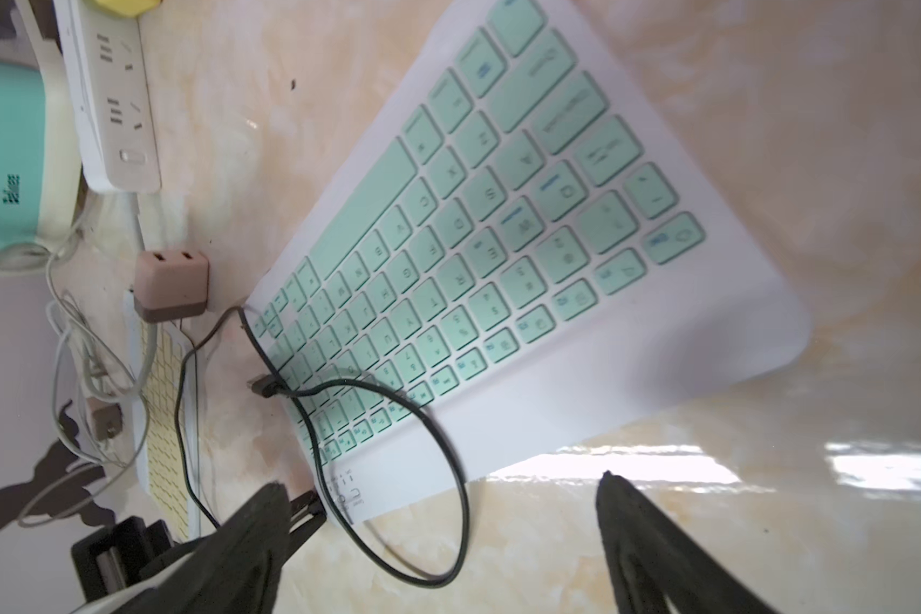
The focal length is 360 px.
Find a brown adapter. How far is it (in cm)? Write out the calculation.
Location: (172, 285)
Edges: (171, 250), (171, 320)
Size in the image = 320 − 250 = 70 px
True size ≈ 4.9 cm
Distance = focal length × true size / size in the image = 360 × 4.9 / 70 = 25.2 cm
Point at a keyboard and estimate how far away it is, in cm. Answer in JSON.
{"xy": [635, 341], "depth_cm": 12.2}
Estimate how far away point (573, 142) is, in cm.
12.5
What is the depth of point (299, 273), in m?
0.216
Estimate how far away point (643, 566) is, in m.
0.077
